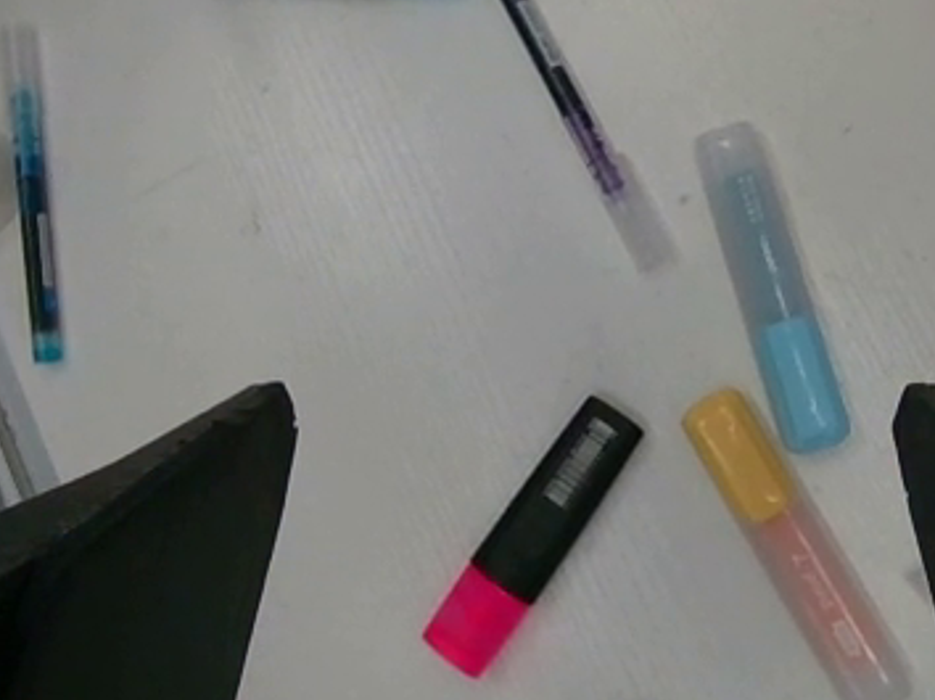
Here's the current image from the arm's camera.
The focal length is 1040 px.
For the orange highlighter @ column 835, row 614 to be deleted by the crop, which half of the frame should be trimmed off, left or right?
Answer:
Right.
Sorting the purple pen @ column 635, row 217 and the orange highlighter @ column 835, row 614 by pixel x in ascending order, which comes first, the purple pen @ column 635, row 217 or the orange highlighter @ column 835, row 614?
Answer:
The purple pen.
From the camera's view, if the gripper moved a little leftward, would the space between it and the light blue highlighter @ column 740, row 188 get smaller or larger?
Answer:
Larger.
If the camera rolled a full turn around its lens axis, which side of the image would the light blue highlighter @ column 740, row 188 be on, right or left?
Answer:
Right.
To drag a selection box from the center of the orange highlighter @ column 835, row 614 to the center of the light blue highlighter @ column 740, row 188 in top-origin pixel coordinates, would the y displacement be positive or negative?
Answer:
Negative.
